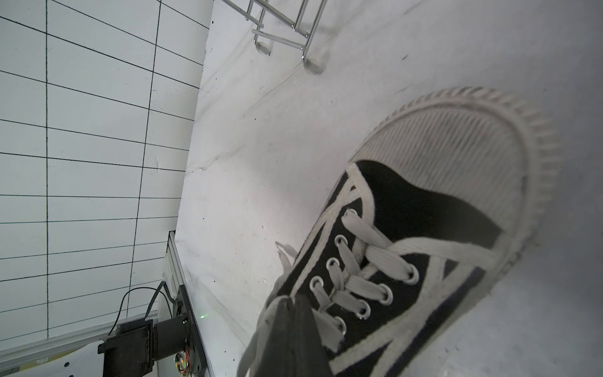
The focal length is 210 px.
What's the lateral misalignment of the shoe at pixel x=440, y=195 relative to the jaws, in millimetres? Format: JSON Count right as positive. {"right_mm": 66}
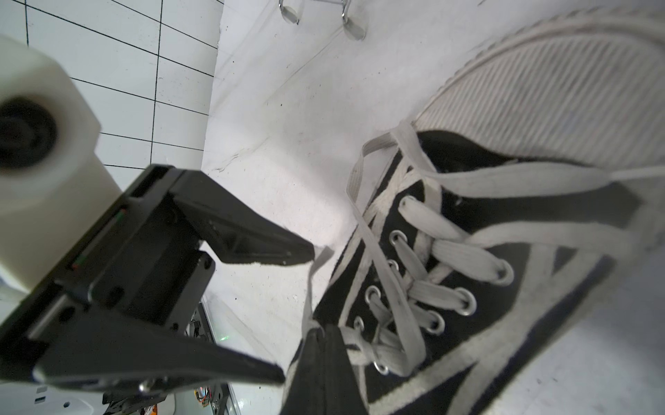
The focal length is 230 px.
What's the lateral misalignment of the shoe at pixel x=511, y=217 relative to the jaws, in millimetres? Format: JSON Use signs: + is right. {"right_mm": 61}
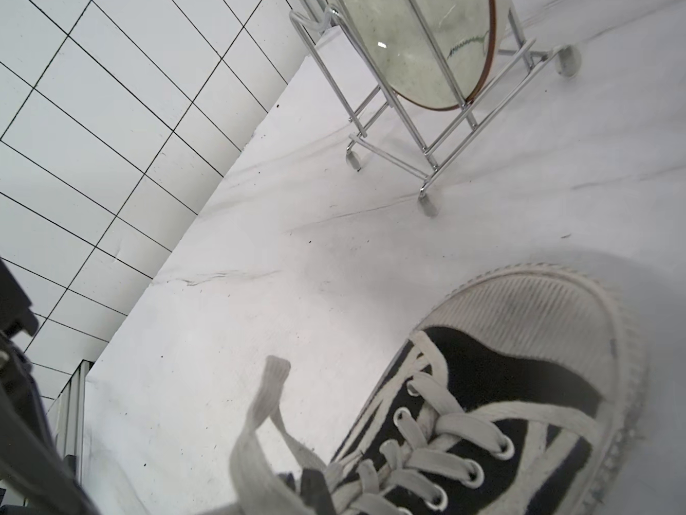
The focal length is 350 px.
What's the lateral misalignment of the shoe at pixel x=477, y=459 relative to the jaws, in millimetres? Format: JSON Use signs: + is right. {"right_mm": 67}
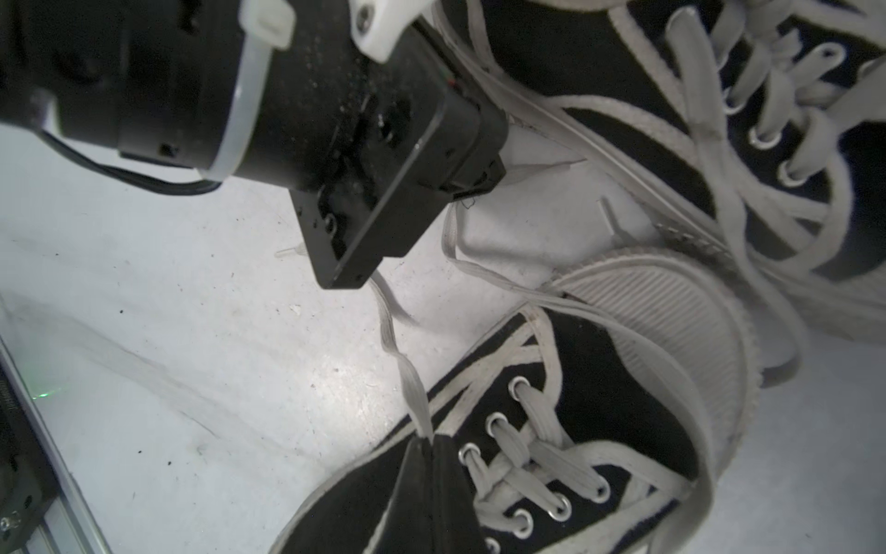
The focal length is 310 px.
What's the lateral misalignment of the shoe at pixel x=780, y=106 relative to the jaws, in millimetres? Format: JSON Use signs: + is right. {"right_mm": 110}
